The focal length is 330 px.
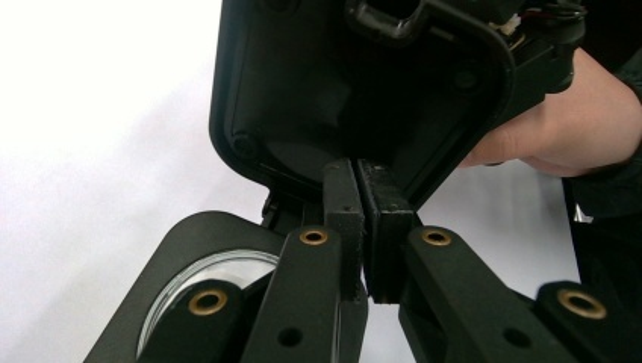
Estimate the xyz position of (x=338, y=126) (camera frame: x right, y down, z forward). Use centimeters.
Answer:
(0.5, -1.6, 9.8)

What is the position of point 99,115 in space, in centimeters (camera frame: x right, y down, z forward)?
(-14.7, -4.4, 21.5)

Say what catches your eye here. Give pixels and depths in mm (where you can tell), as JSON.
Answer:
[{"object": "round glass jar", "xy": [199, 274]}, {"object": "black lid", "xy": [341, 83], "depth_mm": 89}, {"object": "white counter", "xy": [97, 129], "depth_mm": 210}]

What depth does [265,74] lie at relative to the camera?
9.1cm

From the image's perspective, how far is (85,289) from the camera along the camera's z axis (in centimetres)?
16.3

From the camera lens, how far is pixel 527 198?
0.925 feet

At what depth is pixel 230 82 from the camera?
9.4cm

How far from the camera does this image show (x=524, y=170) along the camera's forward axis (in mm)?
301

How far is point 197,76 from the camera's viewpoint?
0.840ft

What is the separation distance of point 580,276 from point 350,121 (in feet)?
0.91

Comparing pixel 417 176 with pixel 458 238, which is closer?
pixel 458 238

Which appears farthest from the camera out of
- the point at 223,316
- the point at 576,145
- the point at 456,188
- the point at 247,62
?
the point at 456,188

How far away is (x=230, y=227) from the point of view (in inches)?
4.54

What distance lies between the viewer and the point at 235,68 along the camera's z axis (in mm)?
91

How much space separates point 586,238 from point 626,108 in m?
0.17

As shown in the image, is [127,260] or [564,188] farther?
[564,188]

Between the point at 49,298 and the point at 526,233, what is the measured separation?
0.31m

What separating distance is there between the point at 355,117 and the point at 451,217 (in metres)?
0.18
